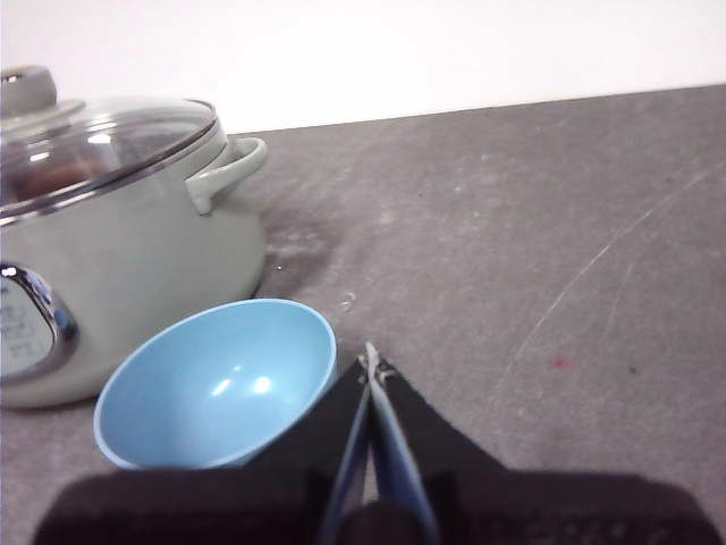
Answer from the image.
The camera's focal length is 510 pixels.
Query: Pixel column 656, row 429 closer than 40 centimetres to the lens?
Options: Yes | No
Result: Yes
Query: what's the real distance pixel column 657, row 77 to pixel column 306, row 26
Options: 80.2 centimetres | 48.0 centimetres
Result: 48.0 centimetres
Query: Farther one, pixel column 222, row 287 or pixel column 27, row 281?
Options: pixel column 222, row 287 | pixel column 27, row 281
Result: pixel column 222, row 287
Query: Camera-to-pixel column 370, row 316 range?
Options: 36.5 centimetres | 66.5 centimetres
Result: 36.5 centimetres
Query: Between pixel column 27, row 281 and pixel column 656, row 429, how far is it?
Options: 32.4 centimetres | 48.7 centimetres | 110.0 centimetres | 73.2 centimetres
Result: 32.4 centimetres
Query: How far does the camera sit from pixel column 306, row 26?
Options: 150.7 centimetres | 612.6 centimetres | 303.8 centimetres | 74.7 centimetres
Result: 74.7 centimetres
